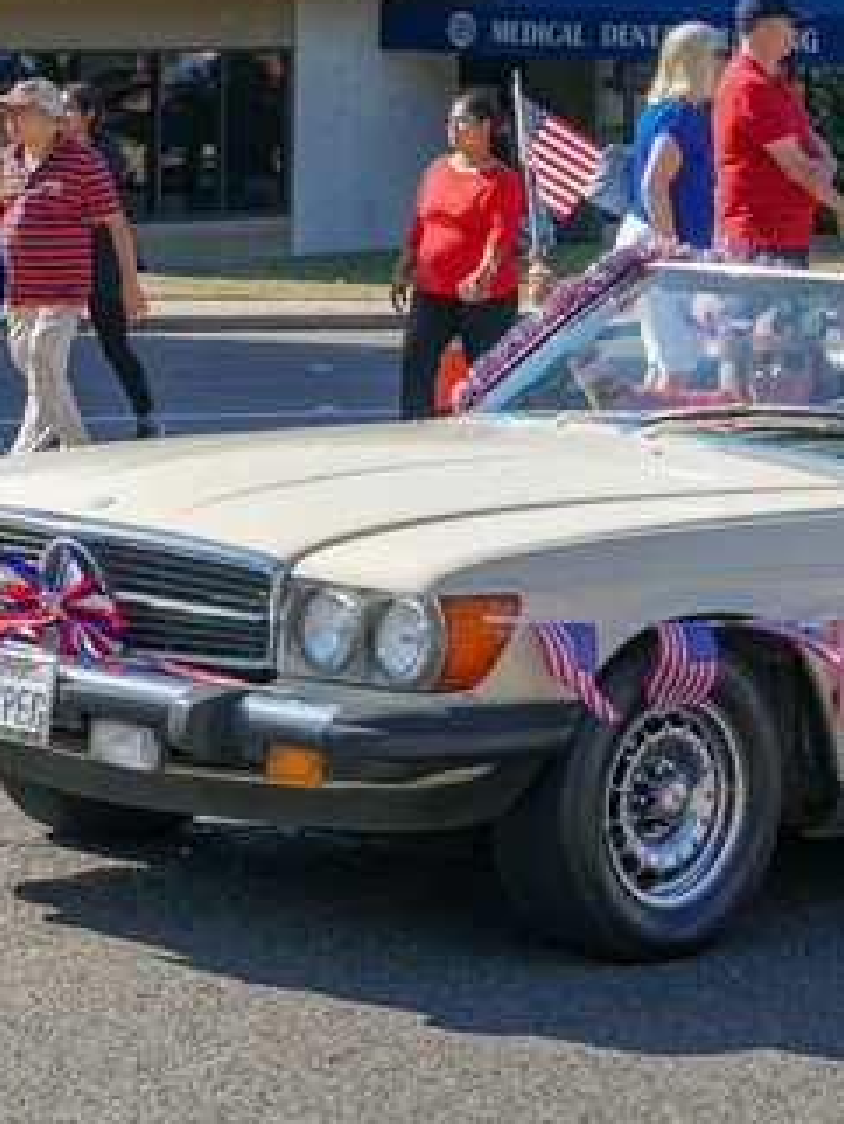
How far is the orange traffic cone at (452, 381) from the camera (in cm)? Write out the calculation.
Edges: (457, 343), (441, 412)
Real size ≈ 28.0 cm
Size in pixels = √((457 − 441)² + (412 − 343)²) = 71 px
Focal length ≈ 3600 px
Distance from the camera = focal length × real size / size in pixels = 3600 × 28.0 / 71 = 1419.7 cm
